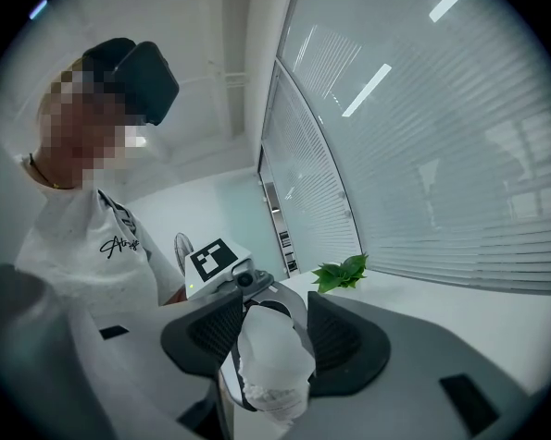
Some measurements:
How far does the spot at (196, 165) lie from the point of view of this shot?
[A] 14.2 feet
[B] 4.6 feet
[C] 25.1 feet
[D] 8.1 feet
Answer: [D] 8.1 feet
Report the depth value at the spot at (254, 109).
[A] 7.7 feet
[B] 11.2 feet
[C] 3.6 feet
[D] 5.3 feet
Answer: [D] 5.3 feet
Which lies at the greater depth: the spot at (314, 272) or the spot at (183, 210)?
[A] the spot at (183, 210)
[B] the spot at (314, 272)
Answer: [A] the spot at (183, 210)
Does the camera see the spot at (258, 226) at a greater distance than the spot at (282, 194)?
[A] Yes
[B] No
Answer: [A] Yes
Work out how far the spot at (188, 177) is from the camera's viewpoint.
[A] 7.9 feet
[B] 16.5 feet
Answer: [A] 7.9 feet
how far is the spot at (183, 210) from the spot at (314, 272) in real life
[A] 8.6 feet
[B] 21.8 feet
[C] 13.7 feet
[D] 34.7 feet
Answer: [A] 8.6 feet
